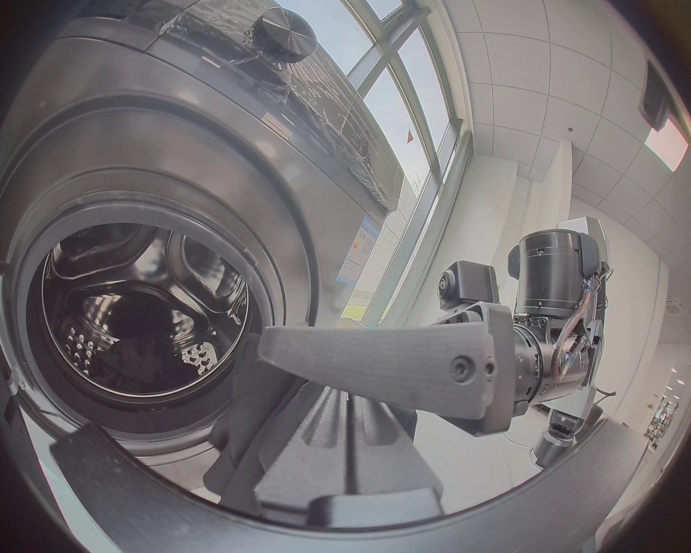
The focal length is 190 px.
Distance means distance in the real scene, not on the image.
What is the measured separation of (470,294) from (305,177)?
0.184 m

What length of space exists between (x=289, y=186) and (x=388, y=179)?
0.598ft

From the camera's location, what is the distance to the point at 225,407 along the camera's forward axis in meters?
0.223

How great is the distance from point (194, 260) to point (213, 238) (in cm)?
31.3

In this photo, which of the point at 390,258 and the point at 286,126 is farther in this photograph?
the point at 390,258

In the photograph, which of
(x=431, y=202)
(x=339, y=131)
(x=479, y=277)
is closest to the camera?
(x=479, y=277)

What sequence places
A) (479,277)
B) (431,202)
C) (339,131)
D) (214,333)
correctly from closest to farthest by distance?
(479,277), (339,131), (214,333), (431,202)

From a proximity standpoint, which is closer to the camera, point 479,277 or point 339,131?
point 479,277

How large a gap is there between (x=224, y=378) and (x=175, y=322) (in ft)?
0.869

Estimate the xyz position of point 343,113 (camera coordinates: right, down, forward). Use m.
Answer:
(-0.002, -0.182, 0.169)

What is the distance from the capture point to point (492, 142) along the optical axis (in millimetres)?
1694

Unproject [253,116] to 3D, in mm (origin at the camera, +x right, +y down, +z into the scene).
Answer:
(-74, -130, 114)

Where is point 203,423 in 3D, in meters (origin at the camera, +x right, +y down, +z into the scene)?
(-0.213, 0.223, 0.192)

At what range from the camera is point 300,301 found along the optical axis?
0.860 ft

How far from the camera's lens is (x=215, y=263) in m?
0.409

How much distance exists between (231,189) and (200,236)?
4.8 centimetres

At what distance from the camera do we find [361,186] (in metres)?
0.244

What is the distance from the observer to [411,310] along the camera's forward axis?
6.631 ft

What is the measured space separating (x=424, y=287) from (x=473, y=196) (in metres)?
1.286

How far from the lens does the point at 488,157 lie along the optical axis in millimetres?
1904

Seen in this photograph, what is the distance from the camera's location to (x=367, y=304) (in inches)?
77.94

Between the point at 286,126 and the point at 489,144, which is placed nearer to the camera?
the point at 286,126

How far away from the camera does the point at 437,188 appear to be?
174.1 cm
